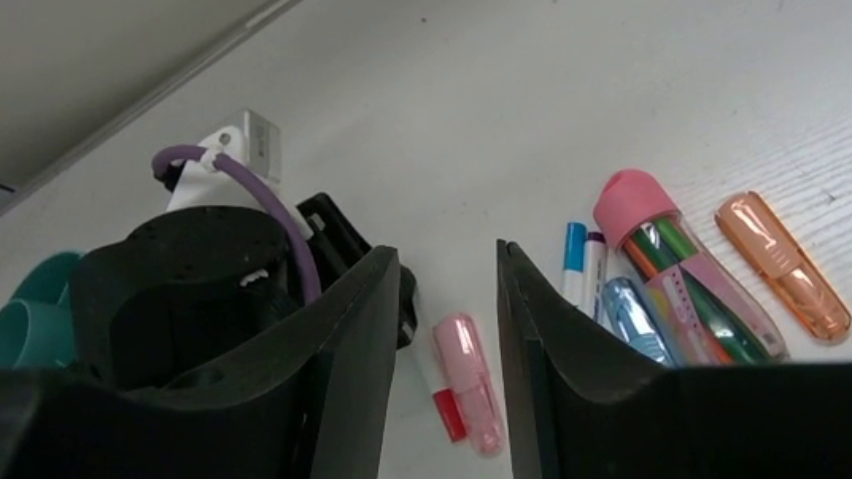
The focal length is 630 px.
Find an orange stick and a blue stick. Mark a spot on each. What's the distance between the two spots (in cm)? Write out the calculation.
Orange stick: pixel (781, 285), depth ≈ 31.4 cm
Blue stick: pixel (633, 323), depth ≈ 34.3 cm
Difference in the image plane ≈ 7.2 cm
Depth difference = 34.3 − 31.4 = 2.9 cm
Straight-line distance = √(difference in the image plane² + depth difference²) = √(7.2² + 2.9²) = 7.8 cm
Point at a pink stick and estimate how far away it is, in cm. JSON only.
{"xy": [468, 379], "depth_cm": 38.1}
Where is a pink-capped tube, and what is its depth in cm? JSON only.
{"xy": [657, 244], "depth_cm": 32.4}
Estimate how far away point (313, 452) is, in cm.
7.2
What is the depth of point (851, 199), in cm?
32.2
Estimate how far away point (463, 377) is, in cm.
38.3
